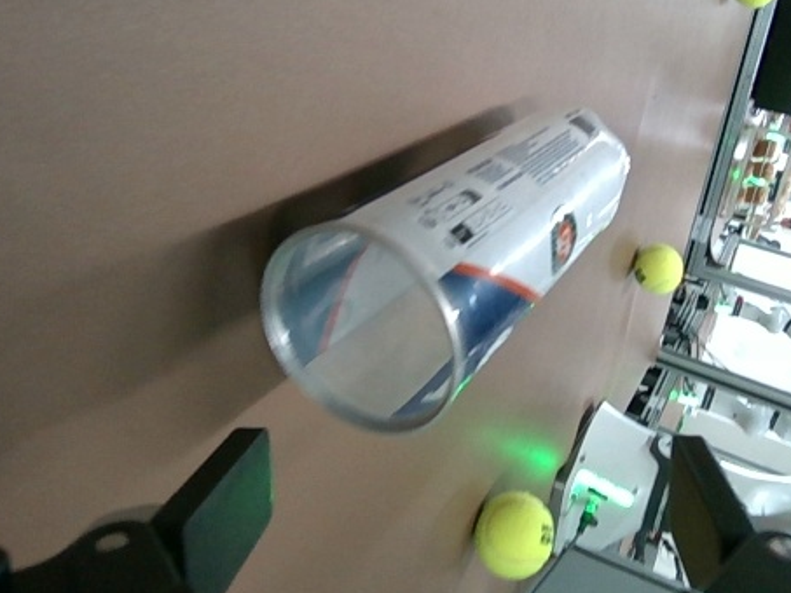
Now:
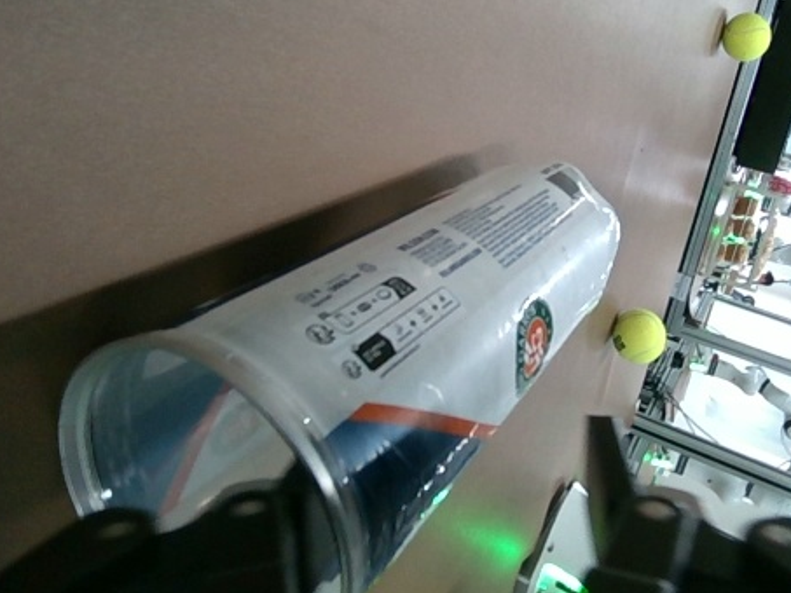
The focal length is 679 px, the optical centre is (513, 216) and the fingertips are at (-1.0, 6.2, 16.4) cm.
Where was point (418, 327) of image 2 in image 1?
[486, 220]
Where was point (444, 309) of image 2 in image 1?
[501, 210]
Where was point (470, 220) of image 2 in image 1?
[514, 152]
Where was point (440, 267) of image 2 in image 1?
[497, 184]
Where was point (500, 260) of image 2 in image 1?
[537, 180]
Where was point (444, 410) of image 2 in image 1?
[506, 275]
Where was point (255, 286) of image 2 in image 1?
[376, 198]
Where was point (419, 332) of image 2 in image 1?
[487, 224]
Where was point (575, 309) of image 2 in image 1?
[593, 221]
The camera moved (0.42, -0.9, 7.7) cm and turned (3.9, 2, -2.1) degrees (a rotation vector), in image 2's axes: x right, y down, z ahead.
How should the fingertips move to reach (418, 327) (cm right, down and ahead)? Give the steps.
Match in image 1: (486, 220)
Lens distortion: small
Corrected for the turn = (486, 220) rotated by (-3.9, -2, 2.1) degrees = (461, 265)
Disparity in y = 265 - 327 = -62 px
Pixels from centre = 265 - 216 = 49 px
Depth = (focal length * move down - pixels from centre * move ahead) / disparity = (679 * (-0.9) - 49 * 7.7) / (-62) = (-611.1 - 377.3) / (-62) = -988.4 / (-62) = 15.9 cm
Right of the camera = (x - centre x) * depth / focal length = (418 - 513) * 15.9 / 679 = -2.2 cm
Down from the camera = (y - centre y) * depth / focal length = (327 - 216) * 15.9 / 679 = 2.6 cm
Offset = (right, down, depth) - fingertips = (-2.2, 2.6, 15.9) - (-1.0, 6.2, 16.4) = (-1.2, -3.6, -0.5) cm
Between the fingers? no
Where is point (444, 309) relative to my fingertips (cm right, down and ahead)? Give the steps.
Match in image 1: (501, 210)
Lens distortion: small
Corrected for the turn = (501, 210) rotated by (-3.9, -2, 2.1) degrees = (477, 255)
Disparity in y = 255 - 309 = -54 px
Pixels from centre = 255 - 216 = 39 px
Depth = (focal length * move down - pixels from centre * move ahead) / disparity = (679 * (-0.9) - 39 * 7.7) / (-54) = (-611.1 - 300.3) / (-54) = -911.4 / (-54) = 16.9 cm
Right of the camera = (x - centre x) * depth / focal length = (444 - 513) * 16.9 / 679 = -1.7 cm
Down from the camera = (y - centre y) * depth / focal length = (309 - 216) * 16.9 / 679 = 2.3 cm
Offset = (right, down, depth) - fingertips = (-1.7, 2.3, 16.9) - (-1.0, 6.2, 16.4) = (-0.7, -3.9, 0.5) cm
Between the fingers? no
